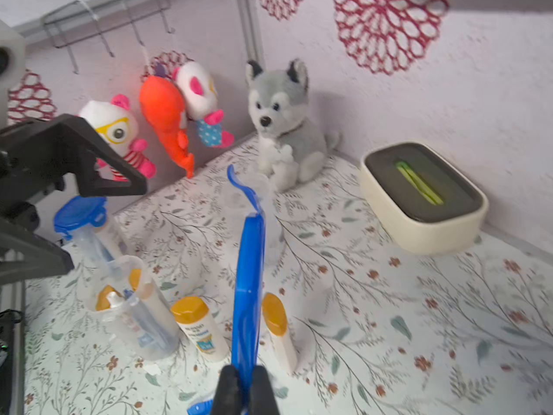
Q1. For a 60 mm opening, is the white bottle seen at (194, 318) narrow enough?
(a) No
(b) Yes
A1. (b)

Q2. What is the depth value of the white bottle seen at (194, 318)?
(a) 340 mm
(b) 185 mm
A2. (a)

